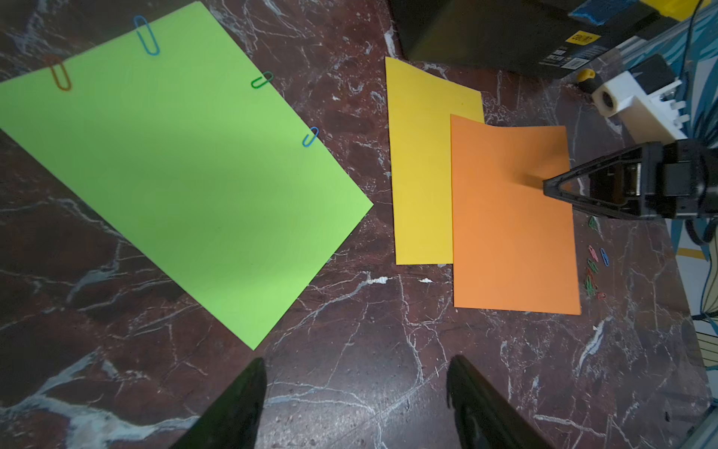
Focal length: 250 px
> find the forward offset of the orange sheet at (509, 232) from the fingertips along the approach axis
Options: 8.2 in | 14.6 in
8.2 in
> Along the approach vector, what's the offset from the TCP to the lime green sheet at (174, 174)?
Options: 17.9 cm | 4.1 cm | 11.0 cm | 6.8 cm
11.0 cm
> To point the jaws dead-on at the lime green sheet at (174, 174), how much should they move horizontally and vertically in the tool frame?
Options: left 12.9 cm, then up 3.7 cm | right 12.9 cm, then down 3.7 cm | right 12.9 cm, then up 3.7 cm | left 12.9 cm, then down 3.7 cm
left 12.9 cm, then up 3.7 cm
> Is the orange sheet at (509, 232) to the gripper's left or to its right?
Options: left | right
right
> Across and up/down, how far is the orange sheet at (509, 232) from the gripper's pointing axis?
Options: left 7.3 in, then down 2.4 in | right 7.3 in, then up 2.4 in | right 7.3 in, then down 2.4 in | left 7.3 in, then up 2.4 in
right 7.3 in, then down 2.4 in
